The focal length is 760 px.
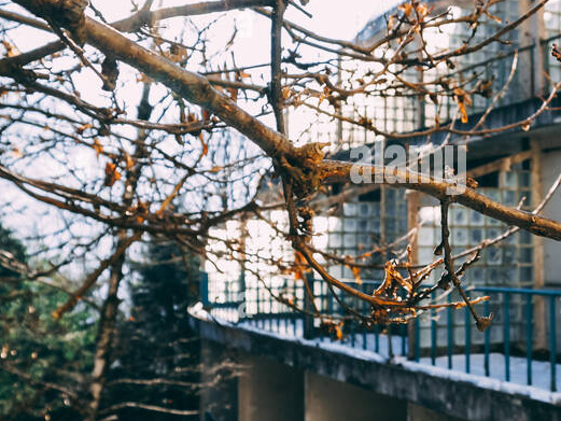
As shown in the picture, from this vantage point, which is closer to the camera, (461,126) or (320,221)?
(461,126)

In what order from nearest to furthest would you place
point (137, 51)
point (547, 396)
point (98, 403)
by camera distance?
point (137, 51)
point (547, 396)
point (98, 403)

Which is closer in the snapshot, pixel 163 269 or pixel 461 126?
pixel 461 126

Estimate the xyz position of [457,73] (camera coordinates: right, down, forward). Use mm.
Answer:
(863, -667, 3607)

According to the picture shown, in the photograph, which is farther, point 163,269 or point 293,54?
point 163,269

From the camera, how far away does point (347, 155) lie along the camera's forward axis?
1056 centimetres

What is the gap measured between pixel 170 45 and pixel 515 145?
365 inches

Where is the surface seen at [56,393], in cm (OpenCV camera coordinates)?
(-378, 318, 1395)

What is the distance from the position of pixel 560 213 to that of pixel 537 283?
1.23 meters

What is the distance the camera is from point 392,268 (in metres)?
2.31

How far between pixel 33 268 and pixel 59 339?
11.8 m

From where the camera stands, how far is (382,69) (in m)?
3.43

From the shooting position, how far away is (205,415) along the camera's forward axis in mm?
19436

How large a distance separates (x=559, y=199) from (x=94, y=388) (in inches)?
304

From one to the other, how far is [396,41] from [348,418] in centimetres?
999

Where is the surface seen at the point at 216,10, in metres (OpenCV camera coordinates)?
(-0.20, -0.68, 2.67)

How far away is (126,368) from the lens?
59.8ft

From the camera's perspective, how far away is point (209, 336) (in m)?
18.1

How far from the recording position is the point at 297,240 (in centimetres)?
218

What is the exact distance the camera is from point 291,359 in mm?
12453

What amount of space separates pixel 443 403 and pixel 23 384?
9.25 m

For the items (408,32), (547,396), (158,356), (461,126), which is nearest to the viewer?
(408,32)

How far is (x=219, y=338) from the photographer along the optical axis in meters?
17.1
